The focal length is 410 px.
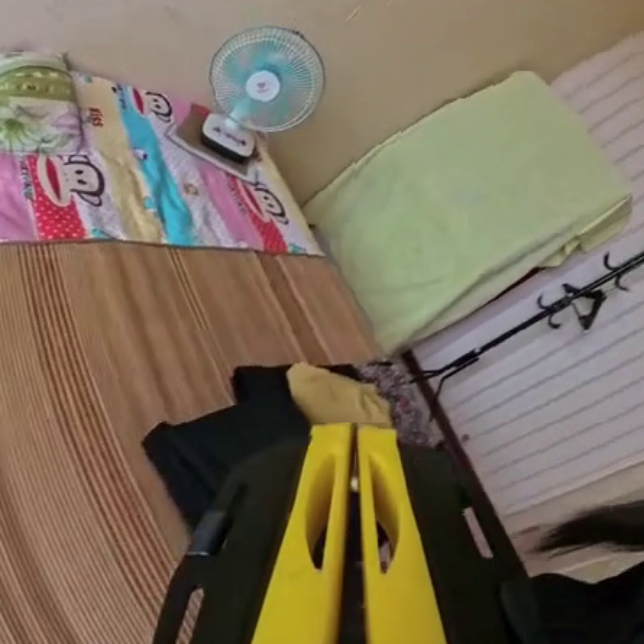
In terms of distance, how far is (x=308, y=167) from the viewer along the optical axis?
2223 mm

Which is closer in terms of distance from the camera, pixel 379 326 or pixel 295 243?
pixel 295 243

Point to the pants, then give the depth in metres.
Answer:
(203,459), 0.717 metres

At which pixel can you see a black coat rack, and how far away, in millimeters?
[586,300], 2242 millimeters

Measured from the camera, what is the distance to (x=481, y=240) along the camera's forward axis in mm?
2225

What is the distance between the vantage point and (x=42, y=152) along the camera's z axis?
2.971 ft

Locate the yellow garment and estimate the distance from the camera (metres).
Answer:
[337,394], 1.013 metres

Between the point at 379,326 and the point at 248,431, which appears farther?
the point at 379,326

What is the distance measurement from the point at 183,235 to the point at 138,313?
1.071ft

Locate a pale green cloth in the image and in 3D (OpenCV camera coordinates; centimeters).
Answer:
(463,198), at (78.2, -73.2, 225.0)

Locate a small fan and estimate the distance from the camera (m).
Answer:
[265, 83], 1.311 m

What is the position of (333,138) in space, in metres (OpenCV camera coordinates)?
(0.046, -0.982, 2.118)

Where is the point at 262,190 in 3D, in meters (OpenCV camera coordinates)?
(-0.224, -0.503, 1.541)

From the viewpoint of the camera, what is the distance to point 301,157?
2133 mm

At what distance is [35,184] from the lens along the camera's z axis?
33.41 inches

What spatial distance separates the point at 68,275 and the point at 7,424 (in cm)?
35.1

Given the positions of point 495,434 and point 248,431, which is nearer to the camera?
point 248,431

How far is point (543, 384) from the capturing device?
238.7 centimetres

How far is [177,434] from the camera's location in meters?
0.711

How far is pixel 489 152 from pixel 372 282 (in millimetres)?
1033

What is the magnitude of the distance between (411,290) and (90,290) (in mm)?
1865

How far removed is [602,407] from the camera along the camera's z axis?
215.3 centimetres
